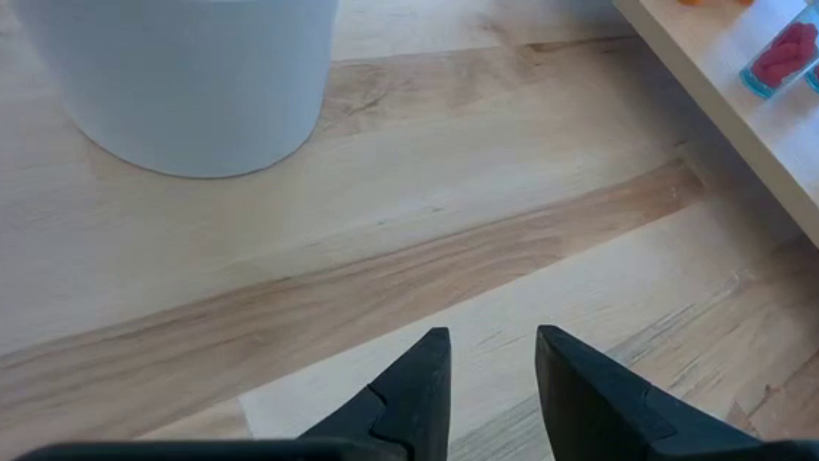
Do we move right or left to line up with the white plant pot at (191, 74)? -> left
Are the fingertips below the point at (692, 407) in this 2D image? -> no
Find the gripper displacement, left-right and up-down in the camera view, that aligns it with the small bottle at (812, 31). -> right 16.7 cm and up 8.6 cm
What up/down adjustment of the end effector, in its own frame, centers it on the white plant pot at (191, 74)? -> up 6.1 cm
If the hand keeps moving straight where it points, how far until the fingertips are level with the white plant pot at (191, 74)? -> 4.3 cm
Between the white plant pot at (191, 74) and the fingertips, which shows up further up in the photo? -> the white plant pot at (191, 74)
